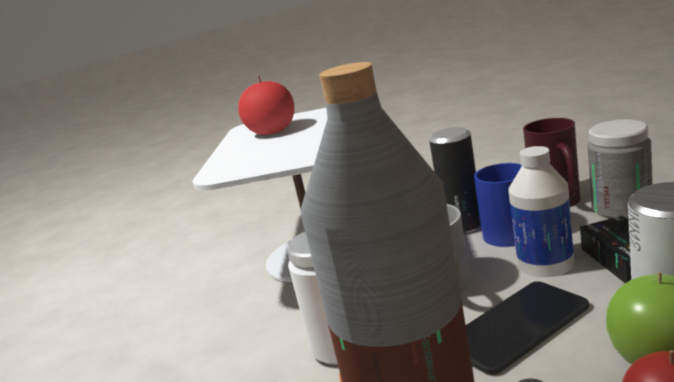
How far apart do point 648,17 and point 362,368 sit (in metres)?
1.909

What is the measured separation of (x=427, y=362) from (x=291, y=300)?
1.312 feet

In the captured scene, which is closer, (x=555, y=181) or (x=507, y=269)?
(x=555, y=181)

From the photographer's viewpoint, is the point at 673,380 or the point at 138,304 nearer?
the point at 673,380

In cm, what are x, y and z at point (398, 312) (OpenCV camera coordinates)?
(3.5, 6.9, 35.8)

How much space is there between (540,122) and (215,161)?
0.439 m

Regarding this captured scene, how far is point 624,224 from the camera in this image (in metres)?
0.699

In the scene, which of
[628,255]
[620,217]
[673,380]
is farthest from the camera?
[620,217]

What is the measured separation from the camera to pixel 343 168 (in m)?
0.346

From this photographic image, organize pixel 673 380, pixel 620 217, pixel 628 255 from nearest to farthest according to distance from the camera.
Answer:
pixel 673 380 < pixel 628 255 < pixel 620 217

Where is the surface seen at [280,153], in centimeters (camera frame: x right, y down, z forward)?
(-6.6, -4.3, 73.1)

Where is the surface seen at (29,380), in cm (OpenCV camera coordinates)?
(-34.9, 21.5, 70.9)

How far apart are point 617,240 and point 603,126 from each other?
0.171 metres

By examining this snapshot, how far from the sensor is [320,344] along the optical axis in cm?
60.8

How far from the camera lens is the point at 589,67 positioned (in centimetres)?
150.4

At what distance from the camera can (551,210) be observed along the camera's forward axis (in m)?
0.658

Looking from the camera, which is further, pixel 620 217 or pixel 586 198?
pixel 586 198

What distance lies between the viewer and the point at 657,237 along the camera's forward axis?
1.804 ft

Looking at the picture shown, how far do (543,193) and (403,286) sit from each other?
35.3 cm

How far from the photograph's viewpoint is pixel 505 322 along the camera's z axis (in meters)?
0.612

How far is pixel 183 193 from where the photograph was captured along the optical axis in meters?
1.238

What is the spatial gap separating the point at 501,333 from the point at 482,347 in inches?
1.09

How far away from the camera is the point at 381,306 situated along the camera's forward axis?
35.7 centimetres
